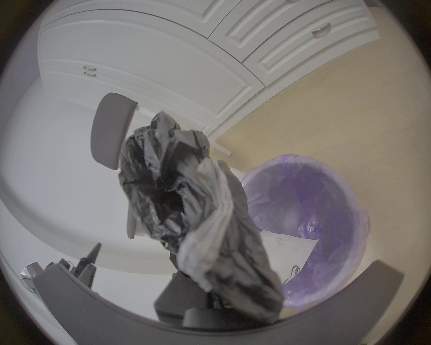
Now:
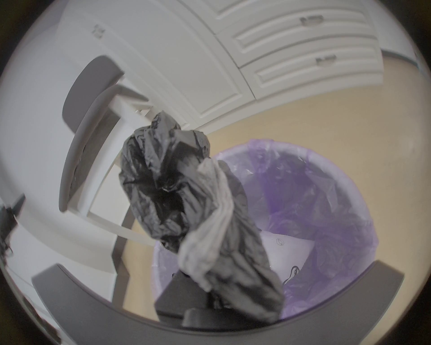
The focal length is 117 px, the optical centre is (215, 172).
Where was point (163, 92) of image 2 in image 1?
[176, 104]
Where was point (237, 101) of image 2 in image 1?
[248, 93]
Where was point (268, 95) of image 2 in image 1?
[276, 79]
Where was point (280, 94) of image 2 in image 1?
[288, 75]
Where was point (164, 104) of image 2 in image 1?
[179, 115]
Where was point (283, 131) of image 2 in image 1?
[301, 115]
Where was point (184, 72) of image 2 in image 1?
[190, 82]
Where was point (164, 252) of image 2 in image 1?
hidden
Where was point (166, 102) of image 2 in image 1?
[182, 112]
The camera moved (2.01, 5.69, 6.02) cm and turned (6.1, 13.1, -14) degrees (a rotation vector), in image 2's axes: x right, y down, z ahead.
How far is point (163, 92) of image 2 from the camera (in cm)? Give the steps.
Same point in image 1: (176, 104)
Lens distortion: too large to triangulate
Depth by eye ≈ 58.1 cm
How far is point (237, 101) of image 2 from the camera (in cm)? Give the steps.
Same point in image 1: (248, 93)
Lens distortion: too large to triangulate
Depth by eye ≈ 56.6 cm
